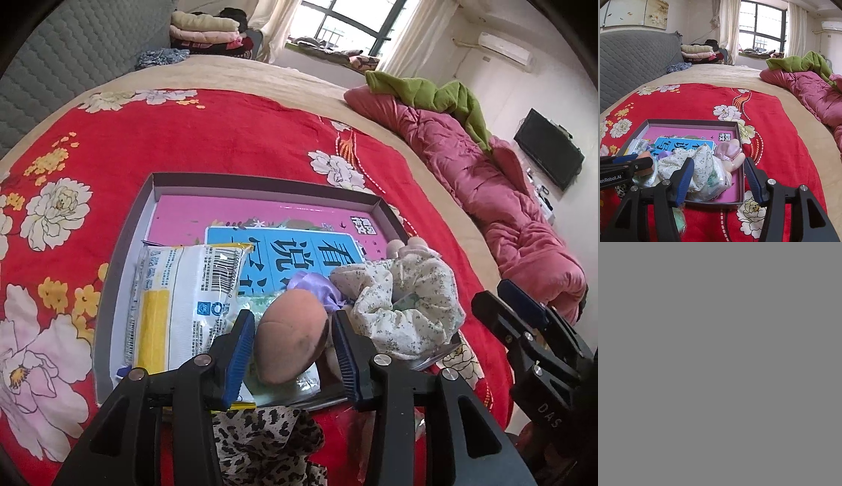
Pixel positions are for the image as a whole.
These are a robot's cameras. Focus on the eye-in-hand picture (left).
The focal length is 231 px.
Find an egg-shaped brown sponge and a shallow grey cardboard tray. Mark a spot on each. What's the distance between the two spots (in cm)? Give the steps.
Egg-shaped brown sponge: pixel (290, 336), depth ≈ 10.3 cm
Shallow grey cardboard tray: pixel (157, 186), depth ≈ 21.3 cm
Offset in the image plane ≈ 18.8 cm
Depth offset = 21.3 - 10.3 = 11.0 cm
Straight-line distance = √(offset in the image plane² + depth offset²) = √(18.8² + 11.0²) = 21.8 cm
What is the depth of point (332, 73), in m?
2.061
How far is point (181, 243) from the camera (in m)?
0.196
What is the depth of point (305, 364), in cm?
10.6
